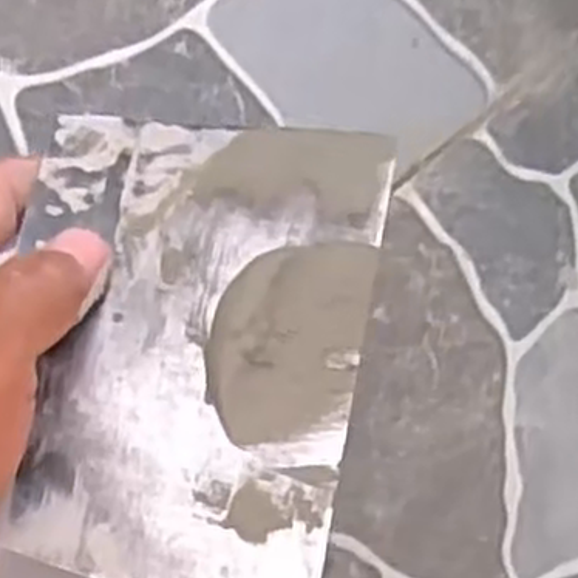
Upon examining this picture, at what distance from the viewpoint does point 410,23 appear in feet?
1.431

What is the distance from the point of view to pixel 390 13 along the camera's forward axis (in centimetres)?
43.4

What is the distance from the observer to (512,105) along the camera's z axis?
441 mm

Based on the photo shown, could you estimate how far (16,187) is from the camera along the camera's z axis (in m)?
0.302

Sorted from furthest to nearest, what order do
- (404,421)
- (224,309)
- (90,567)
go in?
(404,421), (224,309), (90,567)

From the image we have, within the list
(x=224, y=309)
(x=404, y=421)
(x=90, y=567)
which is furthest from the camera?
(x=404, y=421)

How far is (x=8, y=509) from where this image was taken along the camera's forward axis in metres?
0.261

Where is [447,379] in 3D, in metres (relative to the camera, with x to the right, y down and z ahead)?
(0.059, 0.034, 0.431)

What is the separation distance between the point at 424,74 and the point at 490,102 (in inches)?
1.07

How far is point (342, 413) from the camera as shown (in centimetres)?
28.1

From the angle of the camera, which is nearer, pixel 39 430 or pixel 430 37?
pixel 39 430

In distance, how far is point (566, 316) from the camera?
43.9 centimetres

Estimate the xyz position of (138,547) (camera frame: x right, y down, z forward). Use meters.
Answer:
(-0.035, 0.060, 0.260)

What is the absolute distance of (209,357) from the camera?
0.284 meters

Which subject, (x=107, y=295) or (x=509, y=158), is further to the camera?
(x=509, y=158)

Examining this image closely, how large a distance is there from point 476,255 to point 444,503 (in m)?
0.093

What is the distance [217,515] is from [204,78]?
0.204 metres

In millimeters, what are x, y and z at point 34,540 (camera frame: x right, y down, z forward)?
(-59, 58, 260)

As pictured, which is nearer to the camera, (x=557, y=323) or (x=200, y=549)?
(x=200, y=549)

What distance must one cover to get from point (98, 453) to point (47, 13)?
0.203 meters

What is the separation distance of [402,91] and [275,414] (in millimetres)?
191

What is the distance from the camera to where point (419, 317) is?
43.0cm
